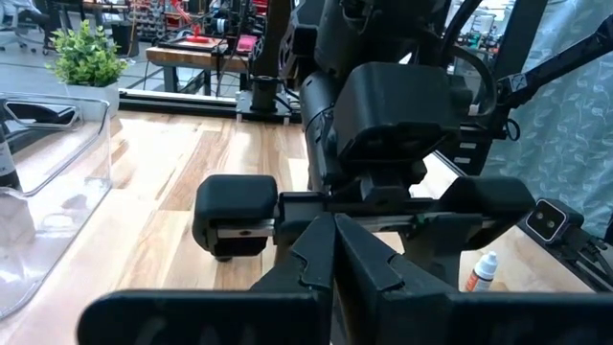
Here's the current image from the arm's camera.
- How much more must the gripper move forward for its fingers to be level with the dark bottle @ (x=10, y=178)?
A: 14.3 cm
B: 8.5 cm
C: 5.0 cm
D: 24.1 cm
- D
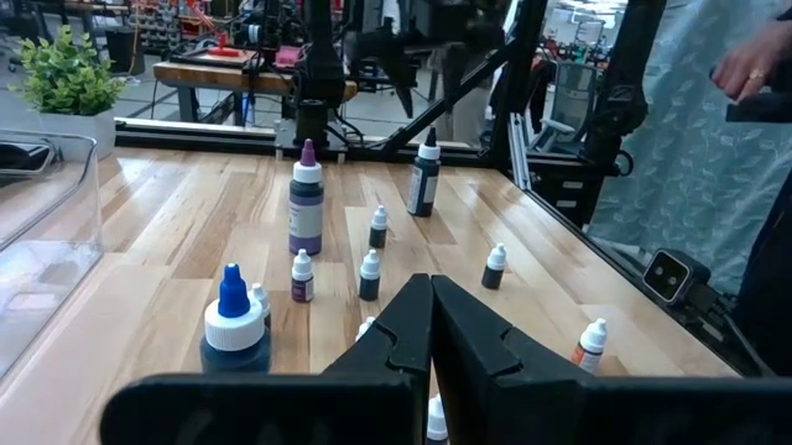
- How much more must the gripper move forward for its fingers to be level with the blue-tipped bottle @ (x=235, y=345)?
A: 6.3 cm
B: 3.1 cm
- A
